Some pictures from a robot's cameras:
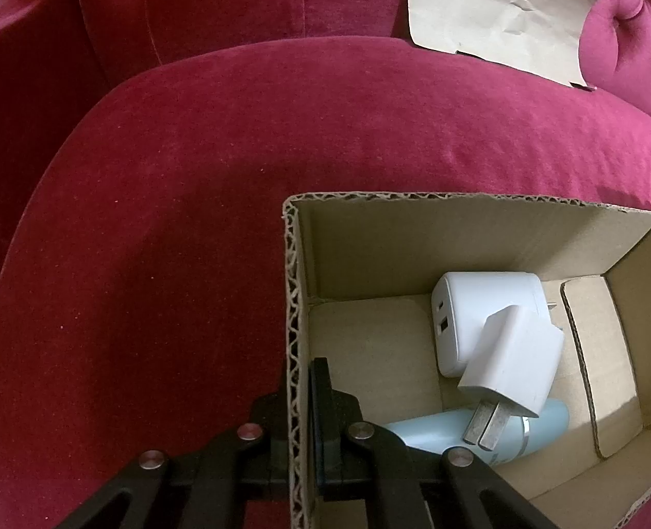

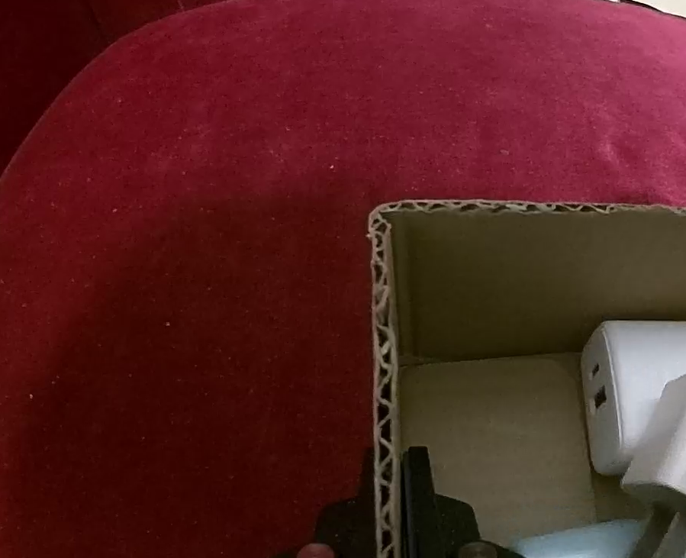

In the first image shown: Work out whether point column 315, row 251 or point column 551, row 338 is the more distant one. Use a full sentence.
Of point column 315, row 251 and point column 551, row 338, the more remote from the camera is point column 315, row 251.
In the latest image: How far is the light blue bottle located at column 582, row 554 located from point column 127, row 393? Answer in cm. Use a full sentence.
The distance of the light blue bottle located at column 582, row 554 from point column 127, row 393 is about 15.1 centimetres.
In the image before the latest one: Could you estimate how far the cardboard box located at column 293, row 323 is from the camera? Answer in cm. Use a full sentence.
From the look of it, the cardboard box located at column 293, row 323 is 7.5 centimetres from the camera.
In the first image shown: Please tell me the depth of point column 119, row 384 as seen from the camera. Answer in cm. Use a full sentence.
The camera sees point column 119, row 384 at a depth of 12.3 centimetres.
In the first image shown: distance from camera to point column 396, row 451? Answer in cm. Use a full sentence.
The photo places point column 396, row 451 at a depth of 6.7 centimetres.
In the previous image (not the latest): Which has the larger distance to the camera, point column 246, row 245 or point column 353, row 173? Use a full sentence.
In terms of distance to the camera, between point column 246, row 245 and point column 353, row 173 the larger belongs to point column 353, row 173.
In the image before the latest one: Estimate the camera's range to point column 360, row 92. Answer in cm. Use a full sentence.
Seen from the camera, point column 360, row 92 lies at a depth of 23.7 centimetres.
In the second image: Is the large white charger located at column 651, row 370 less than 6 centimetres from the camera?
no
